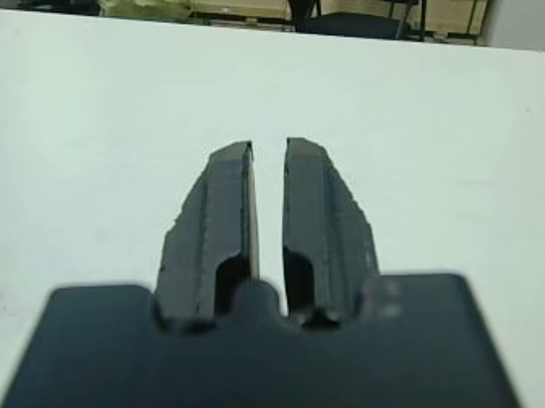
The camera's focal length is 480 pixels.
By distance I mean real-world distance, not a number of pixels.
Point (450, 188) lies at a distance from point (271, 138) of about 13.2 centimeters.
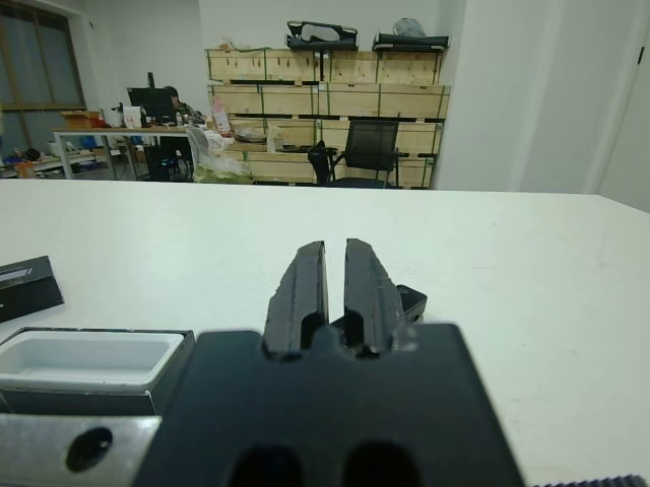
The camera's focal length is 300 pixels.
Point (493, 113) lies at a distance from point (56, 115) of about 528.1 centimeters.
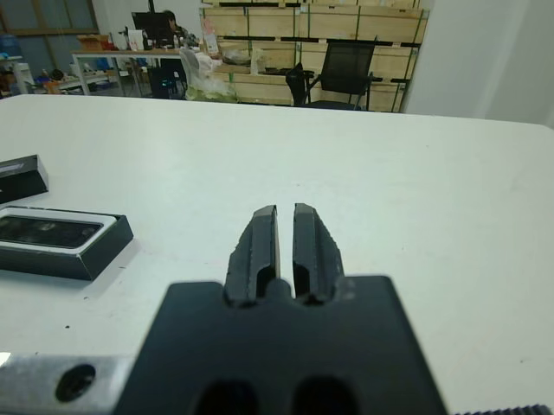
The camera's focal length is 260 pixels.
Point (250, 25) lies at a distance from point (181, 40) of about 165.7 centimeters.
